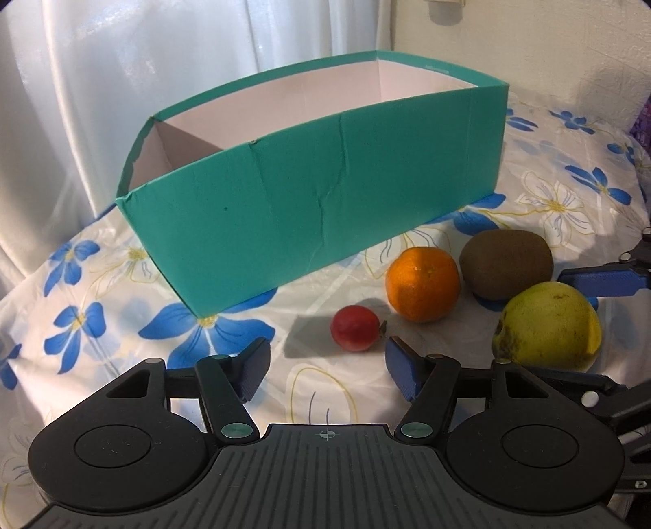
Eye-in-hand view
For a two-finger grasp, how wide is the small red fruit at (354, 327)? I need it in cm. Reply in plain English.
Close to 2.7 cm.

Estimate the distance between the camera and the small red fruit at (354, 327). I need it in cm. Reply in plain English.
Close to 16.3 cm.

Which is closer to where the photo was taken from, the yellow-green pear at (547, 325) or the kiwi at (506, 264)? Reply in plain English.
the yellow-green pear

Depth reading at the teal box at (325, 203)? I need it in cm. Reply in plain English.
Roughly 18.0 cm from the viewpoint.

